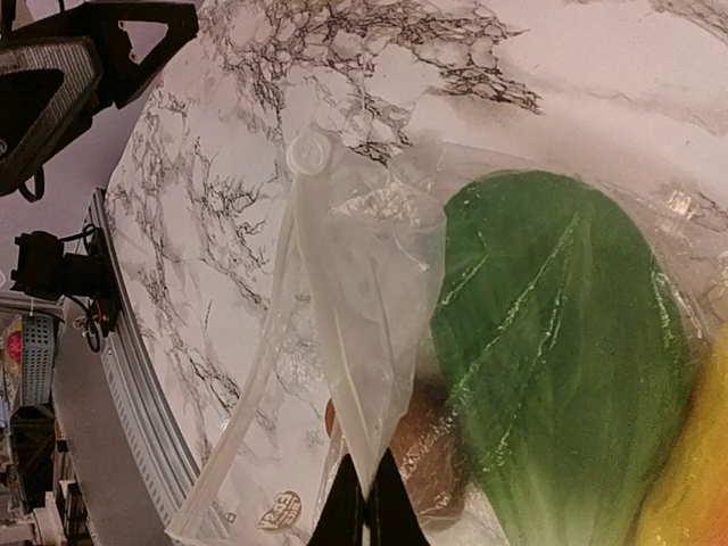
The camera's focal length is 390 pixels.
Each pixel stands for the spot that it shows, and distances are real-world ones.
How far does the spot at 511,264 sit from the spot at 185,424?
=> 0.320 meters.
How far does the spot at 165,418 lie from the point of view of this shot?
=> 0.355 meters.
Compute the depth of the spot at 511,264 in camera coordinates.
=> 0.171 meters.
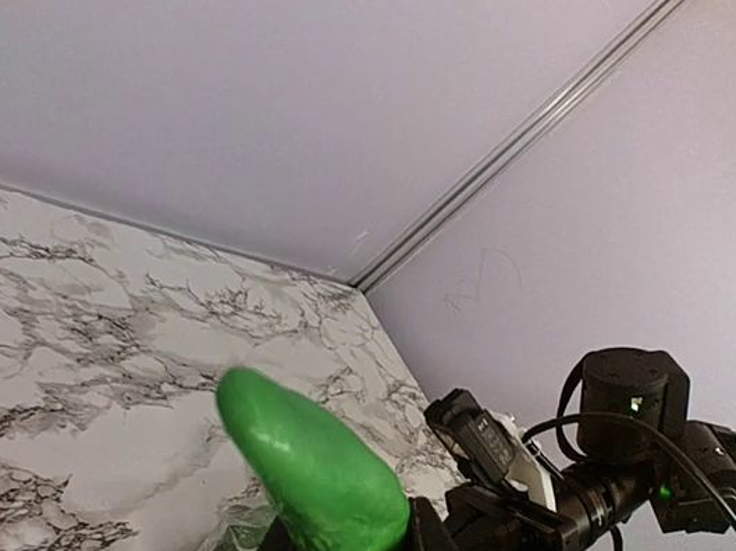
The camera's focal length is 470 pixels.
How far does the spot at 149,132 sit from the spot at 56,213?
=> 0.126 meters.
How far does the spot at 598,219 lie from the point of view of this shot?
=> 0.700 meters.
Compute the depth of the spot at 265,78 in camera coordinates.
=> 0.459 meters.
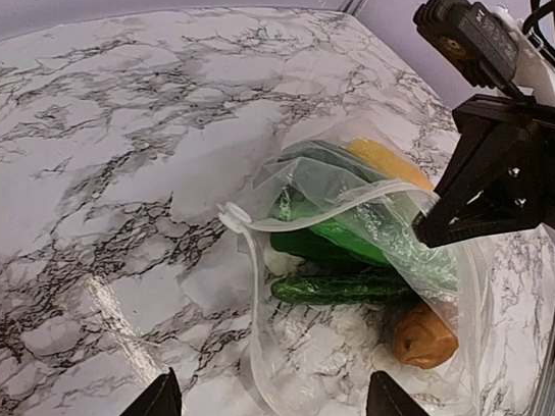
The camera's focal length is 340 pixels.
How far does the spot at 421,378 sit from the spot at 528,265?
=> 0.337 meters.
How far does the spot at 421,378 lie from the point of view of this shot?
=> 0.260 meters.
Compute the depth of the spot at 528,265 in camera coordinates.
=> 0.446 meters.
